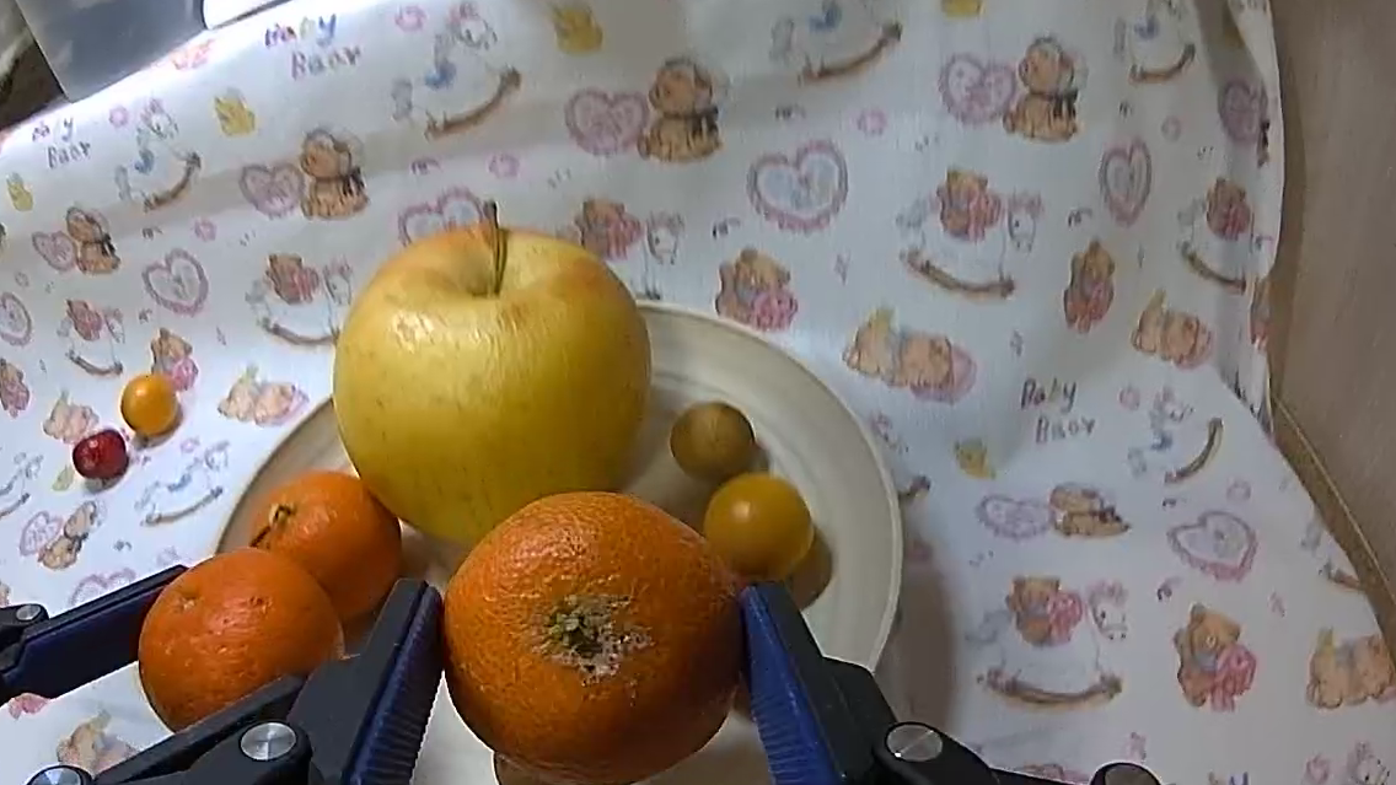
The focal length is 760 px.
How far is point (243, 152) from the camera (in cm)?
25.8
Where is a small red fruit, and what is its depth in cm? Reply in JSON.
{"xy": [102, 451], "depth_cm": 27.8}
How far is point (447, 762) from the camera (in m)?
0.17
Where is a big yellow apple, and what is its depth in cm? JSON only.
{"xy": [492, 374], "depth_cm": 17.4}
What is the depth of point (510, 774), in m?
0.16
